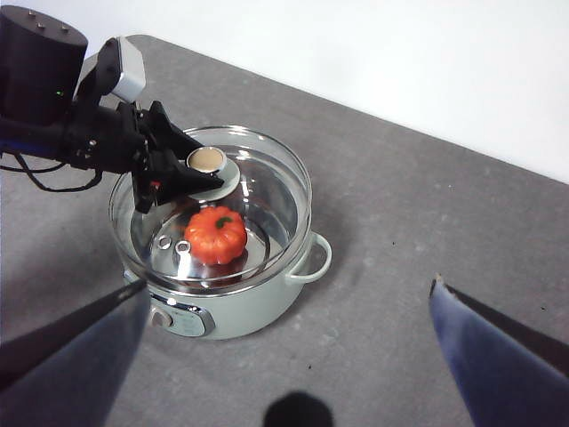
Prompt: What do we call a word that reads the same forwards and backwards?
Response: It is called a palindrome.

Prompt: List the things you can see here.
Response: There is a black robot arm, a pale electric pot with a clear upper part, a small cup and saucer, a red pumpkin and a dark grey table.

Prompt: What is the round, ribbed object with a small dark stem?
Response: It is a toy pumpkin.

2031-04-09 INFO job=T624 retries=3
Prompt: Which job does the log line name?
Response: T624

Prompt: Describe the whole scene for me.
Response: A black robot arm reaches in from the left over a round, pale electric pot with clear sides, which stands on a dark grey table. Its gripper is at a small cup and saucer above the pot, and a red toy pumpkin lies inside. The rest of the table is mostly empty, and the background is white.

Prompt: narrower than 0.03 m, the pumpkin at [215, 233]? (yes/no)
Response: no

